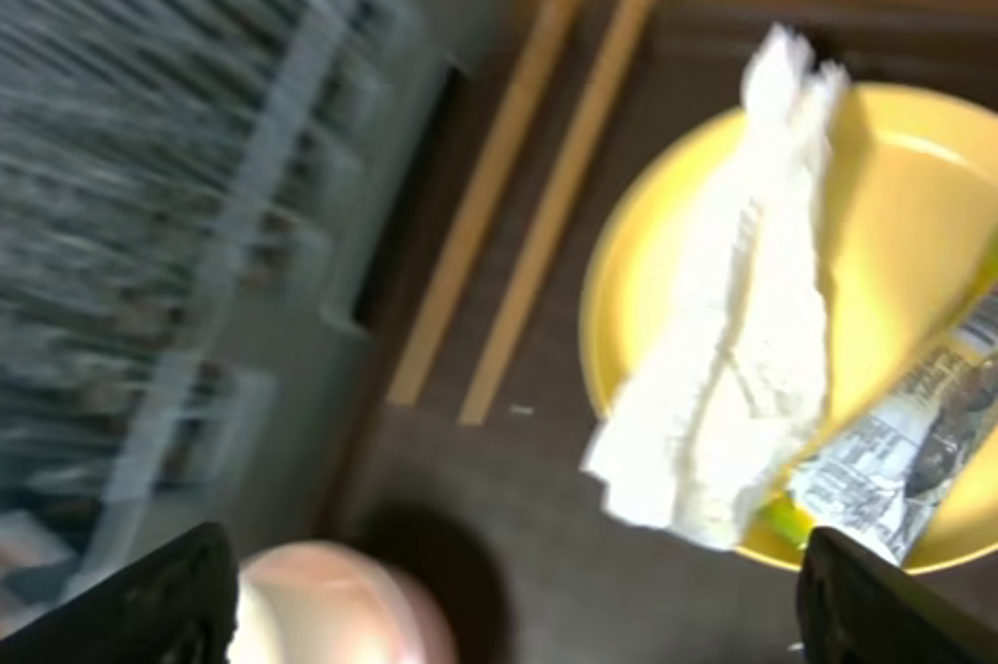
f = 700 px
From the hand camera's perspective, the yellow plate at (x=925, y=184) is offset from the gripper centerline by 1.3 cm up.
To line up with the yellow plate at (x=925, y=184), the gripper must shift right.
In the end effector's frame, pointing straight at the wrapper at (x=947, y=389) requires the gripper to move down.
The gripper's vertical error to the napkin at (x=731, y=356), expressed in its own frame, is 5.2 cm down.
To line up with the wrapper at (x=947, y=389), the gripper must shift right.
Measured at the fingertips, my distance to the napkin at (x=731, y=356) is 20.2 cm.
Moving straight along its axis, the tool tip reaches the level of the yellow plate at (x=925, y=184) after 19.1 cm.
